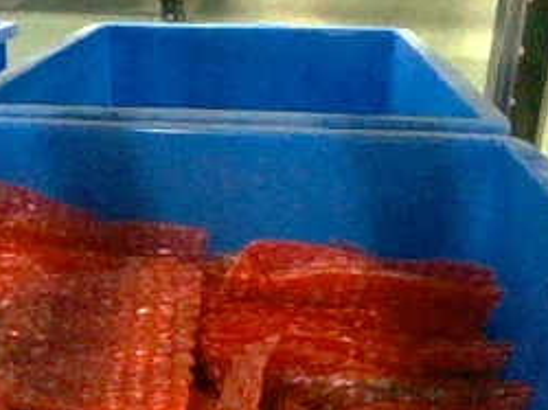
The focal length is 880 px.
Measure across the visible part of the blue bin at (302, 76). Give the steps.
True span ≈ 34.3 cm
Edge pixels: (15, 68), (466, 81)
Span in the image = √((466 - 15)² + (81 - 68)²) = 451 px
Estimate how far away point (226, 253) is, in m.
0.529
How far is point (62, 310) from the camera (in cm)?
41.6
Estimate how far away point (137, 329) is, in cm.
39.7
